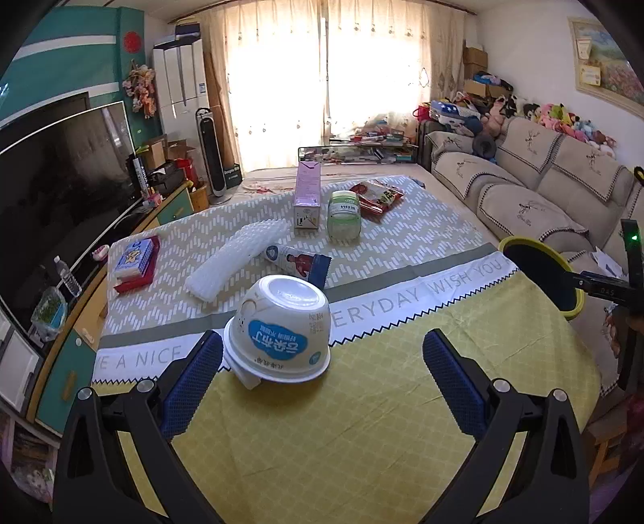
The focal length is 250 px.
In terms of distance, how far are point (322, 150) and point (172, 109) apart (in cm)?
163.4

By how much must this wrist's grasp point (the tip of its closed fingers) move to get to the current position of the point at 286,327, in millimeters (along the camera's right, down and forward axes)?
(-22, 6, 31)

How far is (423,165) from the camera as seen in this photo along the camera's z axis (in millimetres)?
2251

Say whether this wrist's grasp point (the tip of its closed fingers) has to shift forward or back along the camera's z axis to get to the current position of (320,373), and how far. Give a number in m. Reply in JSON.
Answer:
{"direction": "forward", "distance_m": 0.053}

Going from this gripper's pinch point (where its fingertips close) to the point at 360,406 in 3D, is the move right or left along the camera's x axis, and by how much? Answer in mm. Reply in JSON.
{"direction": "right", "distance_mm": 34}

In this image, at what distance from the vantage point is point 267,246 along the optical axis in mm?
299

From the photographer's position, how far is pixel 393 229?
0.376 m

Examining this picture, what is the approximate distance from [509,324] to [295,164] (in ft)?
9.172

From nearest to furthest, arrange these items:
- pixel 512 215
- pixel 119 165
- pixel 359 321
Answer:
1. pixel 359 321
2. pixel 512 215
3. pixel 119 165

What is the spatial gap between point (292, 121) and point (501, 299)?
109.11 inches

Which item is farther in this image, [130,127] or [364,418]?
[130,127]

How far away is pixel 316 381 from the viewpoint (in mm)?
198

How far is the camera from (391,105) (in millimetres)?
2295

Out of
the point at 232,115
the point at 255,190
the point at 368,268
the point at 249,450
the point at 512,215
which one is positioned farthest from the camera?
the point at 232,115

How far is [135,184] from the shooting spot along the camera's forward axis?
146.2 cm

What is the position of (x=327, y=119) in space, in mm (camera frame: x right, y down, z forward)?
(85, -1617, 2415)

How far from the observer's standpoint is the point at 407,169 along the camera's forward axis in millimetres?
2181

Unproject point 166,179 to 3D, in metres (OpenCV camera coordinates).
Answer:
(-1.207, -0.676, 1.600)

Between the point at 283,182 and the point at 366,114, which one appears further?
the point at 366,114

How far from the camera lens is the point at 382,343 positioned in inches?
8.80

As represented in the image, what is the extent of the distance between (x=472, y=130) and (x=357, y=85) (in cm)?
129.8

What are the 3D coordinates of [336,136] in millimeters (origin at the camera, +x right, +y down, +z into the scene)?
(193, -1467, 2552)

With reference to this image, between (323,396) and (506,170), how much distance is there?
2.316 meters

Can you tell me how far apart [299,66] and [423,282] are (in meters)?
2.772

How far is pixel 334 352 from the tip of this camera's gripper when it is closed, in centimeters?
10.2

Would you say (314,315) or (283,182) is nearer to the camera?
(314,315)

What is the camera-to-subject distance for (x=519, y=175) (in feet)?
4.650
